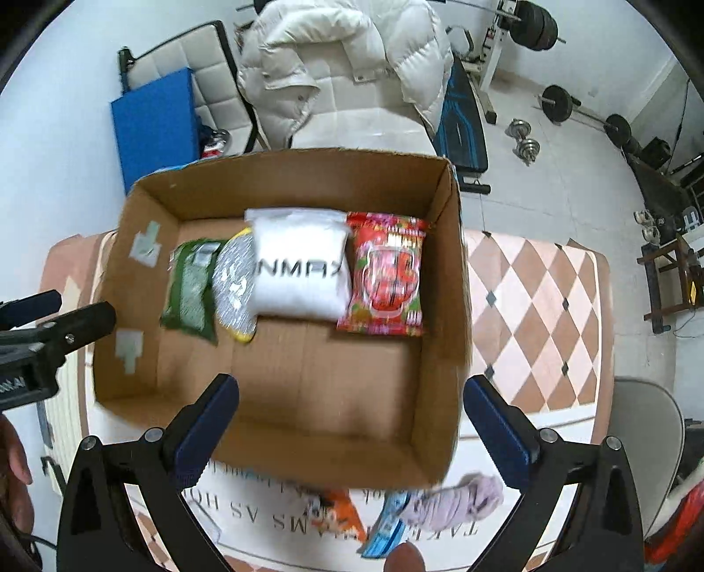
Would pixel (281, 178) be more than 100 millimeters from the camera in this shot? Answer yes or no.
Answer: Yes.
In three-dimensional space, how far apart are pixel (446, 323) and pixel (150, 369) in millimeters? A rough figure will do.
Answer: 338 millimeters.
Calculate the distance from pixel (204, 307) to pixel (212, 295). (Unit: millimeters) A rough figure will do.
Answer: 16 millimeters.
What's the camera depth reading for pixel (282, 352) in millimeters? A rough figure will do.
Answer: 274 millimeters.
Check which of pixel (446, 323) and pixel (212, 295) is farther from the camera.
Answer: Pixel (212, 295).
